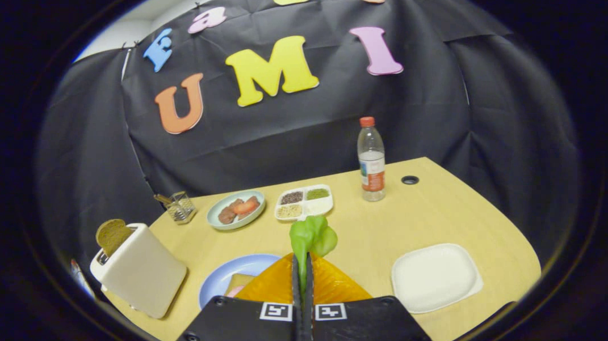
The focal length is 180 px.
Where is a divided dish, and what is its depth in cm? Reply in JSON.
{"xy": [305, 201], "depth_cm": 51.0}
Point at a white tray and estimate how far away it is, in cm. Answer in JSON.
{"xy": [434, 277], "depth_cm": 18.4}
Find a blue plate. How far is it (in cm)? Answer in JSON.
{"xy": [225, 277], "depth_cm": 27.0}
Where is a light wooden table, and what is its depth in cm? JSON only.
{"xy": [395, 228], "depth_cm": 33.5}
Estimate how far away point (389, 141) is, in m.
0.760
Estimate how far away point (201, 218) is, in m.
0.564
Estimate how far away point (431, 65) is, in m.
0.549
